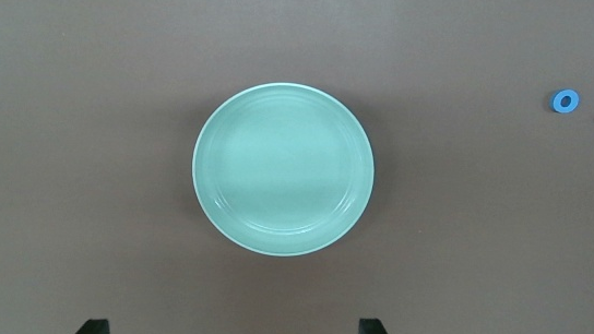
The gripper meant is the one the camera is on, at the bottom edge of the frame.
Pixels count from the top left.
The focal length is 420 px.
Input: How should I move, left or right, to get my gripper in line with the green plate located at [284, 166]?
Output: That's right.
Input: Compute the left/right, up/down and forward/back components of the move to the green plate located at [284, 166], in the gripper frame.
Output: Move 0.035 m right, 0.037 m up and 0.319 m forward.
